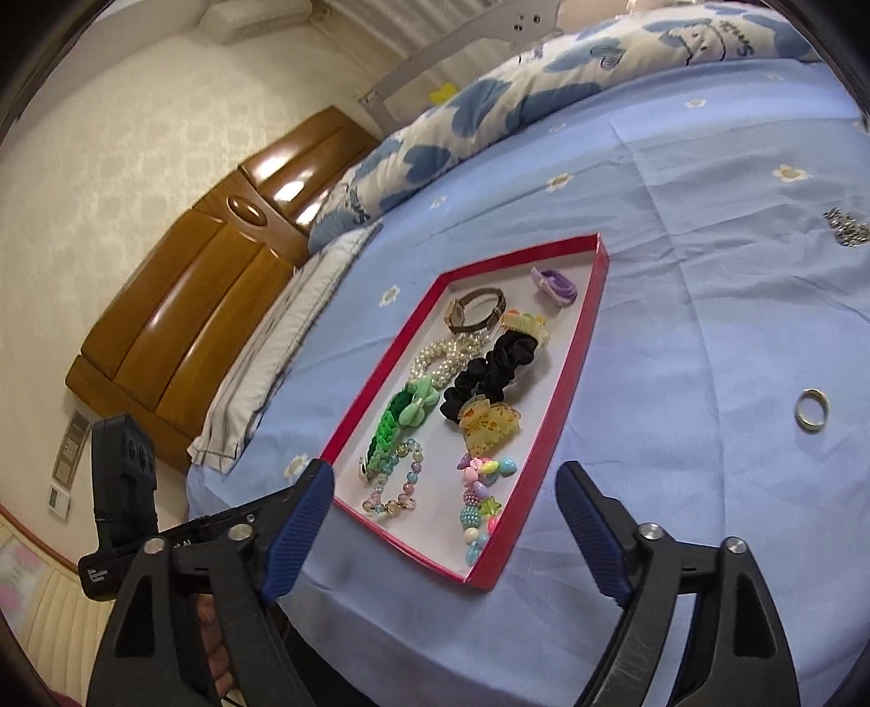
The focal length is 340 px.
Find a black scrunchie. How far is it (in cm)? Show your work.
Pixel: (484, 376)
Edges: (452, 420), (527, 334)
Apparent size = √((527 − 452)² + (420 − 334)²) = 114 px
Real size ≈ 8.4 cm
Distance from the camera = focal length × real size ÷ apparent size = 340 × 8.4 ÷ 114 = 25.1 cm
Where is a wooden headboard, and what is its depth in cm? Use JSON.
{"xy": [155, 359], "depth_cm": 74.0}
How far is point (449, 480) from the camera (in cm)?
22.8
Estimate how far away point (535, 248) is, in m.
0.306
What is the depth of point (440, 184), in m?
0.778
